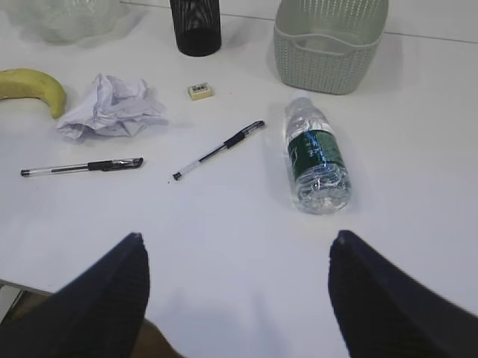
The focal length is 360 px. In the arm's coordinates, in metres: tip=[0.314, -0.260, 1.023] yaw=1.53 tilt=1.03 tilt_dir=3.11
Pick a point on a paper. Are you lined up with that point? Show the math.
Paper: at (116, 108)
Spot straight below the gripper: (239, 354)
Offset right in the picture: about -0.145 m
Offset up in the picture: about 0.271 m
Picture right, in the arm's axes = (cos(yaw), sin(yaw)) = (cos(1.53), sin(1.53)) = (0.041, 0.999)
Picture up, in the arm's axes = (-sin(yaw), cos(yaw)) = (-0.999, 0.041)
Move = offset right * picture right + offset up * picture up = -0.145 * (0.041, 0.999) + 0.271 * (-0.999, 0.041) = (-0.277, -0.134) m
New position = tip + move = (0.314, -0.260) + (-0.277, -0.134) = (0.037, -0.394) m
Distance to move = sqrt((-0.277)^2 + (-0.134)^2) = 0.308 m
Lined up (within 0.02 m)? 0.308 >= 0.02, so no
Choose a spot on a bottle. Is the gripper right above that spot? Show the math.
Bottle: at (321, 175)
Spot straight below the gripper: (239, 354)
Offset right in the picture: about 0.091 m
Offset up in the picture: about 0.160 m
Picture right, in the arm's axes = (cos(yaw), sin(yaw)) = (cos(1.53), sin(1.53)) = (0.041, 0.999)
Picture up, in the arm's axes = (-sin(yaw), cos(yaw)) = (-0.999, 0.041)
Move = offset right * picture right + offset up * picture up = 0.091 * (0.041, 0.999) + 0.160 * (-0.999, 0.041) = (-0.156, 0.097) m
New position = tip + move = (0.314, -0.260) + (-0.156, 0.097) = (0.158, -0.163) m
Distance to move = sqrt((-0.156)^2 + 0.097^2) = 0.184 m
Lined up (within 0.02 m)? 0.184 >= 0.02, so no
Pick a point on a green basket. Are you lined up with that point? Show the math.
Green basket: at (326, 39)
Spot straight below the gripper: (239, 354)
Offset right in the picture: about 0.122 m
Offset up in the picture: about 0.360 m
Picture right, in the arm's axes = (cos(yaw), sin(yaw)) = (cos(1.53), sin(1.53)) = (0.041, 0.999)
Picture up, in the arm's axes = (-sin(yaw), cos(yaw)) = (-0.999, 0.041)
Move = offset right * picture right + offset up * picture up = 0.122 * (0.041, 0.999) + 0.360 * (-0.999, 0.041) = (-0.355, 0.137) m
New position = tip + move = (0.314, -0.260) + (-0.355, 0.137) = (-0.041, -0.123) m
Distance to move = sqrt((-0.355)^2 + 0.137^2) = 0.381 m
Lined up (within 0.02 m)? 0.381 >= 0.02, so no
